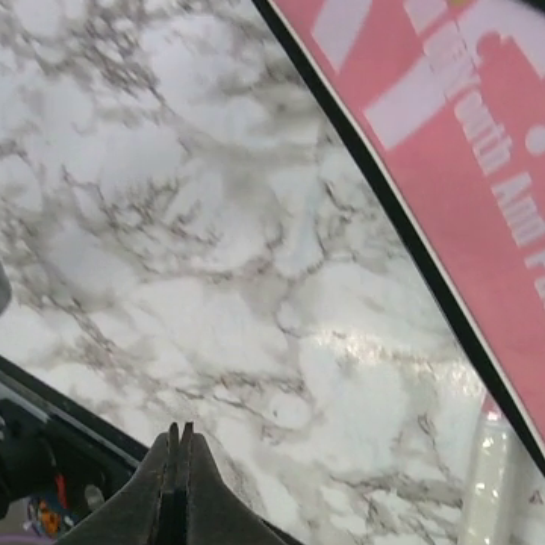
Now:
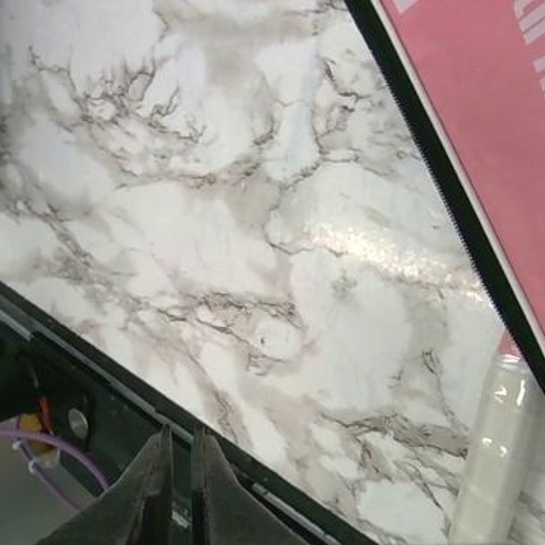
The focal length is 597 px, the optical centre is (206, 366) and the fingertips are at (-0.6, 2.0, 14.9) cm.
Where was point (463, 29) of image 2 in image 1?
[435, 163]
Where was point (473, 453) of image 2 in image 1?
[467, 501]
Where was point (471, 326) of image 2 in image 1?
[458, 392]
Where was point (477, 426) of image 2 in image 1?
[469, 478]
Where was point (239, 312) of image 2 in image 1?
[254, 389]
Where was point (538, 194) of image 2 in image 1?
[503, 284]
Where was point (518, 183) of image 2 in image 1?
[487, 277]
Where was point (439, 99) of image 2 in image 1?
[419, 212]
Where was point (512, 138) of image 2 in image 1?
[479, 243]
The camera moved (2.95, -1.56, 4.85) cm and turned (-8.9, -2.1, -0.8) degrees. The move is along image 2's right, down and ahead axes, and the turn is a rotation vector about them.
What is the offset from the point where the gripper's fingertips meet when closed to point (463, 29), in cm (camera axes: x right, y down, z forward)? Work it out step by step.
In image 1: (435, 163)
Lens distortion: too large to triangulate
Depth by eye ≈ 22.9 cm
Right of the camera ≈ 10.0 cm
Down from the camera ≈ -13.1 cm
From the fingertips = (right, down, depth) - fingertips = (10.0, -13.1, 22.9) - (-0.6, 2.0, 14.9) = (10.6, -15.1, 8.0) cm
Between the fingers? no
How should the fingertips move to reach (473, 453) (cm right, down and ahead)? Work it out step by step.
In image 1: (467, 501)
Lens distortion: small
Without the rotation = (467, 501) rotated by (8.9, 2.1, 0.8) degrees = (486, 411)
Disparity in y = 411 - 453 = -42 px
Pixels from centre = 411 - 366 = 45 px
Depth = (focal length × move down - pixels from centre × move ahead) / disparity = (597 × (-1.56) - 45 × 4.85) / (-42) = (-931.32 - 218.25) / (-42) = -1149.57 / (-42) = 27.4 cm
Right of the camera = (x - centre x) × depth / focal length = (473 - 206) × 27.4 / 597 = 12.3 cm
Down from the camera = (y - centre y) × depth / focal length = (453 - 366) × 27.4 / 597 = 4.0 cm
From the fingertips = (right, down, depth) - fingertips = (12.3, 4.0, 27.4) - (-0.6, 2.0, 14.9) = (12.9, 2.0, 12.5) cm
Between the fingers? no
